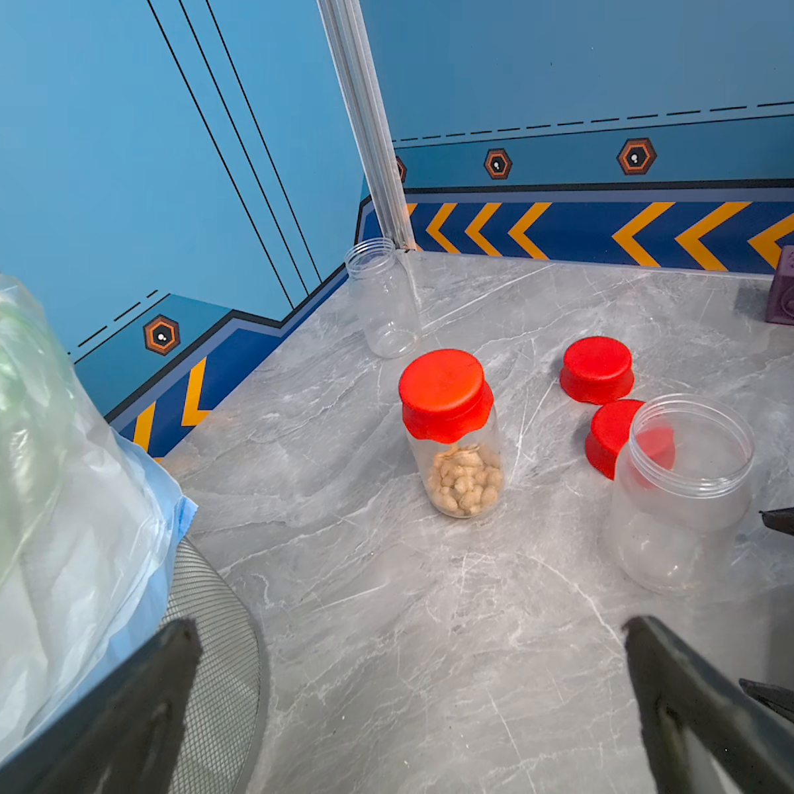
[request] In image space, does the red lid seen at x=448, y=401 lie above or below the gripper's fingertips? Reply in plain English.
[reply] In the picture, the red lid seen at x=448, y=401 is above the gripper's fingertips.
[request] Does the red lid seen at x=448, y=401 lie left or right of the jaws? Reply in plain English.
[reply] Going by the photo, right.
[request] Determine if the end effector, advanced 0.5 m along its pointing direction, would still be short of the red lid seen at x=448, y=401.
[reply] no
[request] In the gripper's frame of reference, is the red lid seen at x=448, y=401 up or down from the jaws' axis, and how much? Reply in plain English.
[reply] Shift 0.060 m down.
